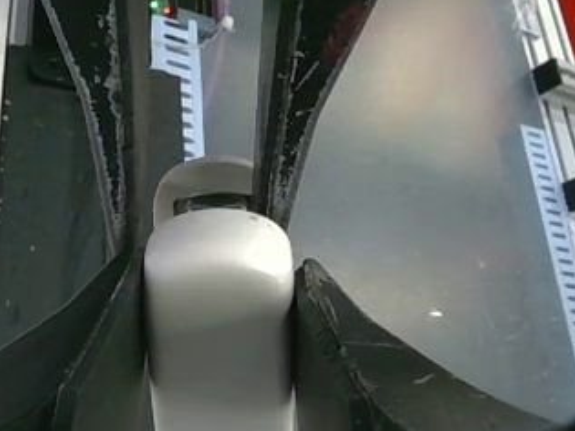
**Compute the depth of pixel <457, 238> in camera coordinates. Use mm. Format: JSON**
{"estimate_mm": 580}

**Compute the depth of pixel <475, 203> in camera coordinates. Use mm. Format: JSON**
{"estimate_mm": 610}

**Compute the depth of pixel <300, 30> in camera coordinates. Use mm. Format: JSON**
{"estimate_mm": 118}

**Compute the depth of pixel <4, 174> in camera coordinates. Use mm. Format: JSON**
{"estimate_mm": 375}

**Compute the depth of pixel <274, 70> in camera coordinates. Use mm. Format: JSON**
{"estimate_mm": 126}

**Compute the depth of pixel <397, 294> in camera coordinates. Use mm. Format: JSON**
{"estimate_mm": 519}

